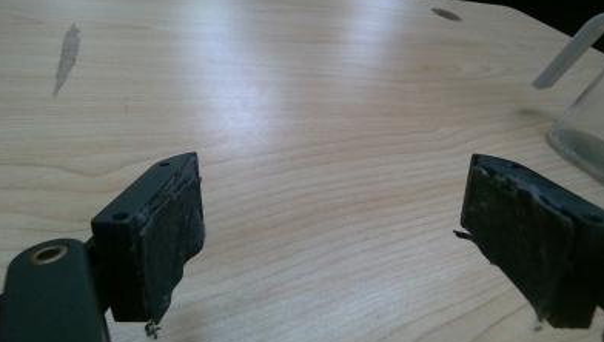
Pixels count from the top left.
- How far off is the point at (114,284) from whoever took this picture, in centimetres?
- 6.6 cm
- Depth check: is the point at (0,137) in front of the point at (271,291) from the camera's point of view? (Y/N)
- N
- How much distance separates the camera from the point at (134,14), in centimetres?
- 26.9 cm
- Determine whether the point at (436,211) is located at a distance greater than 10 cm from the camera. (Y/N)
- Y
